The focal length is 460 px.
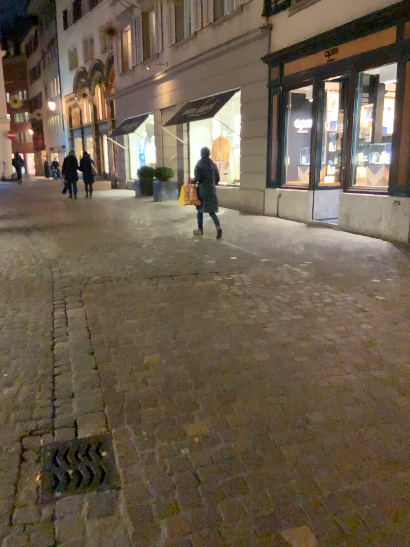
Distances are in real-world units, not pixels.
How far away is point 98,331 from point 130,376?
2.60 ft

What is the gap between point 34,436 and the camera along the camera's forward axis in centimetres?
223

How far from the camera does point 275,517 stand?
168 cm

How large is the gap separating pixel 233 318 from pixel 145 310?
2.53 feet

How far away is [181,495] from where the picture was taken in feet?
5.93

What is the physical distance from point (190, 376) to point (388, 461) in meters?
1.20

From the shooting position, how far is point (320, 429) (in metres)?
2.22

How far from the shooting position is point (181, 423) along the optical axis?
2.30m

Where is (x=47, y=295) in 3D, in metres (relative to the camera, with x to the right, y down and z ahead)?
(-1.51, 0.26, 4.38)

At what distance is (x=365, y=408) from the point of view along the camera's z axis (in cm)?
242

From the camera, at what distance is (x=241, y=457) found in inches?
79.6

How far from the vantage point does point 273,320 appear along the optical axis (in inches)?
145

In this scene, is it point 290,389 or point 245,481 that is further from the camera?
point 290,389

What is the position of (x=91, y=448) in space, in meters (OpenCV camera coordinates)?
(-0.53, 0.86, 2.17)

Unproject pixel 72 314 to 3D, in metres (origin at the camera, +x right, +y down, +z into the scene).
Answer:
(-1.11, 0.39, 3.85)

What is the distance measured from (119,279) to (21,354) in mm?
1816

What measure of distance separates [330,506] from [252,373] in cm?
111

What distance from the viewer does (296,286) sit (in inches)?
180

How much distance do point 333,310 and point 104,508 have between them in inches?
106
